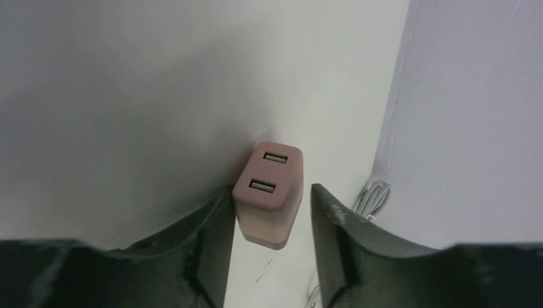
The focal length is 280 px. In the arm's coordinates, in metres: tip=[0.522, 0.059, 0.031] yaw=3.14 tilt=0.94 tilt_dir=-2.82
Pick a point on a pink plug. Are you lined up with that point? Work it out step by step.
Pink plug: pixel (268, 189)
Spot straight below the gripper: (272, 189)
Error right in the picture ≈ -0.012 m
Error up in the picture ≈ 0.011 m
Picture right, in the arm's axes = (cos(yaw), sin(yaw)) = (cos(3.14), sin(3.14)) = (-1.000, 0.002)
Picture up, in the arm's axes = (-sin(yaw), cos(yaw)) = (-0.002, -1.000)
Move = error right × picture right + error up × picture up = -0.012 × (-1.000, 0.002) + 0.011 × (-0.002, -1.000) = (0.012, -0.011) m
Goal = tip + move = (0.522, 0.059) + (0.012, -0.011) = (0.534, 0.048) m
Distance to move = √(0.012² + (-0.011)²) = 0.016 m
Lined up (within 0.02 m)? 0.016 < 0.02, so yes
